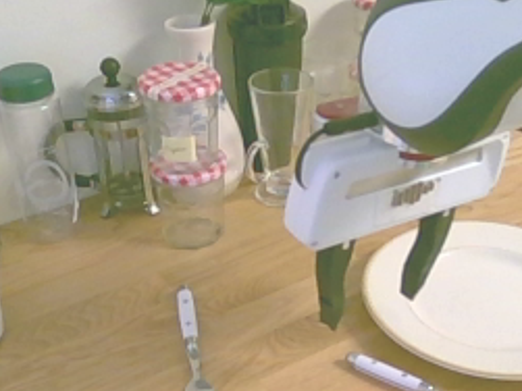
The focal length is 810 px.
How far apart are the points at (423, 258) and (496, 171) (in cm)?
9.4
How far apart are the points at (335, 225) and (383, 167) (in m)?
0.055
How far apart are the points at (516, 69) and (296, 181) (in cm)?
22.0
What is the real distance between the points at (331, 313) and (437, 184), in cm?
13.7
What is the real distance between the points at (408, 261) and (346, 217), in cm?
13.8
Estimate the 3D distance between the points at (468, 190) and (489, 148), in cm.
3.8
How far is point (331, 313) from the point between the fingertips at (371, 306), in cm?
5.1
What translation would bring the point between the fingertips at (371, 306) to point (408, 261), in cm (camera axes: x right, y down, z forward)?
3.4, -4.0, 0.4
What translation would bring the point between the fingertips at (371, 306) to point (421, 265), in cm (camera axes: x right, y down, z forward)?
4.2, -3.6, -0.9
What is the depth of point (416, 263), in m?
0.710
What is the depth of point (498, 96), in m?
0.407
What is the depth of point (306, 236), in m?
0.591
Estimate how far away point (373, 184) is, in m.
0.601
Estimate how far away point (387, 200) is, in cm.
61.7
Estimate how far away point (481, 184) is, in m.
0.671
